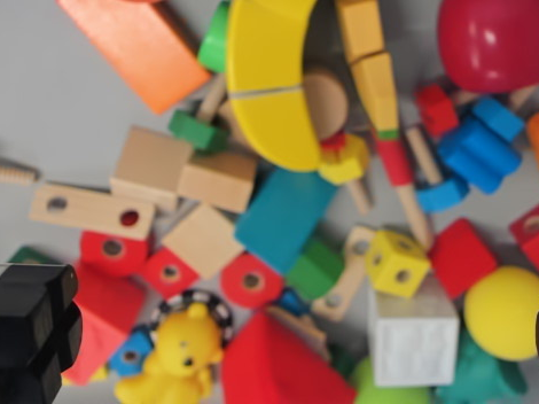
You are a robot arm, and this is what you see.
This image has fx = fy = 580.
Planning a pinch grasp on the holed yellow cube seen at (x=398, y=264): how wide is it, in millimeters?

43 mm

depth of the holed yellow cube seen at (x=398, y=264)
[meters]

0.400 m

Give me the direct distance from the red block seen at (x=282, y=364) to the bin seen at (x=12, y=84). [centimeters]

26.0 cm

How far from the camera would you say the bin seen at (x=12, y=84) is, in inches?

15.1 in

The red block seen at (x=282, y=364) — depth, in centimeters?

40.0 cm

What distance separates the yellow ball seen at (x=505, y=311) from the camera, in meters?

0.389 m

